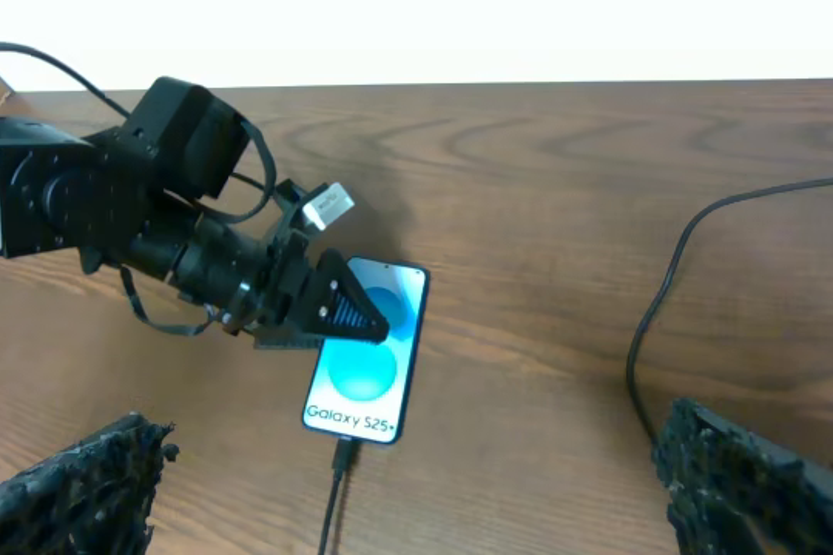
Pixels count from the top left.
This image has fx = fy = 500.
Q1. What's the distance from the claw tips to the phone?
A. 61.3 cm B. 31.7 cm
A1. B

